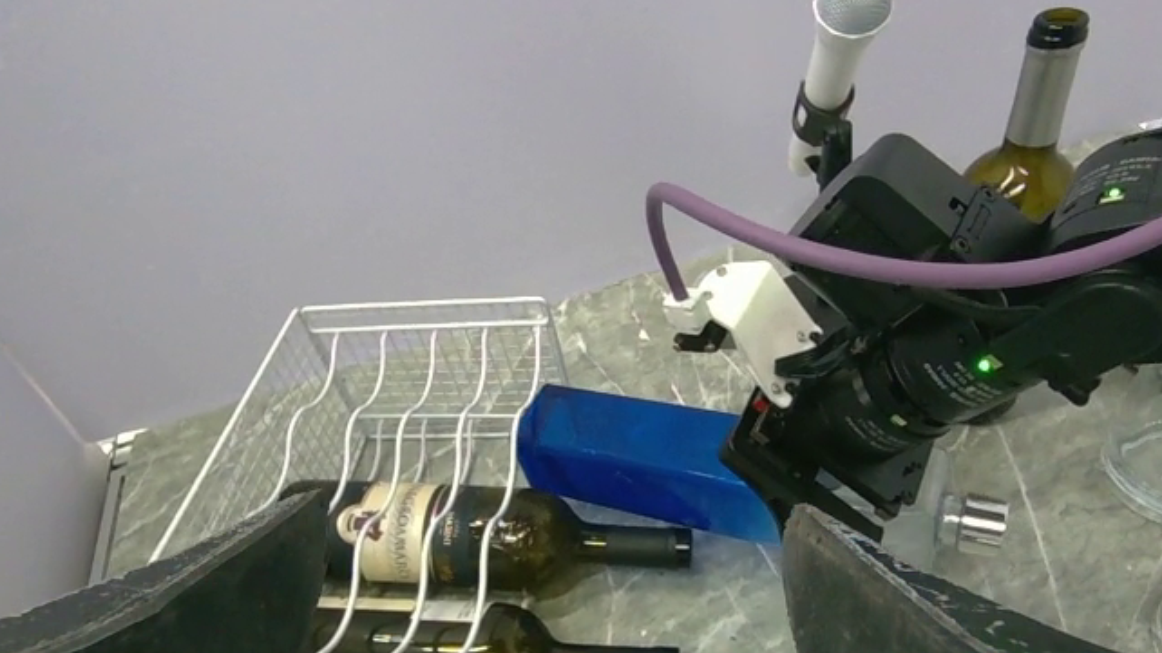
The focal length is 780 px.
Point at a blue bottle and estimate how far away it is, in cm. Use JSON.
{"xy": [618, 451], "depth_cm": 50.6}
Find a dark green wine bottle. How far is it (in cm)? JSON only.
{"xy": [547, 541], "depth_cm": 52.7}
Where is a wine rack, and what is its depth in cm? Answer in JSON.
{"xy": [393, 388], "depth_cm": 74.9}
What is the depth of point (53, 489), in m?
0.685
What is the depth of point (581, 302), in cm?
79.1
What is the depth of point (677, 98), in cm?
69.1
